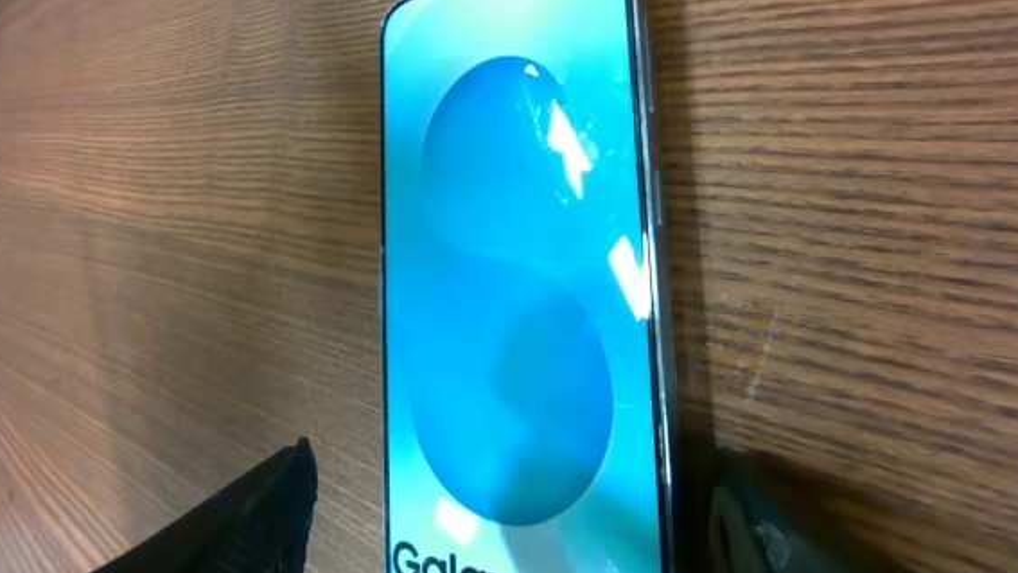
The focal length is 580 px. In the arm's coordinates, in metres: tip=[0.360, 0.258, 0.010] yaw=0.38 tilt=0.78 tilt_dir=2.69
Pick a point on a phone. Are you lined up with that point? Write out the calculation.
Phone: at (528, 342)
Going straight down, the gripper lands at: (554, 460)
Error right in the picture ≈ -0.005 m
Error up in the picture ≈ 0.022 m
Picture right, in the arm's axes = (cos(yaw), sin(yaw)) = (cos(0.38), sin(0.38)) = (0.929, 0.371)
Picture up, in the arm's axes = (-sin(yaw), cos(yaw)) = (-0.371, 0.929)
Move = error right * picture right + error up * picture up = -0.005 * (0.929, 0.371) + 0.022 * (-0.371, 0.929) = (-0.013, 0.019) m
Target = tip + move = (0.360, 0.258) + (-0.013, 0.019) = (0.347, 0.277) m
Distance to move = sqrt((-0.013)^2 + 0.019^2) = 0.023 m
Lined up (within 0.02 m)? 0.023 >= 0.02, so no
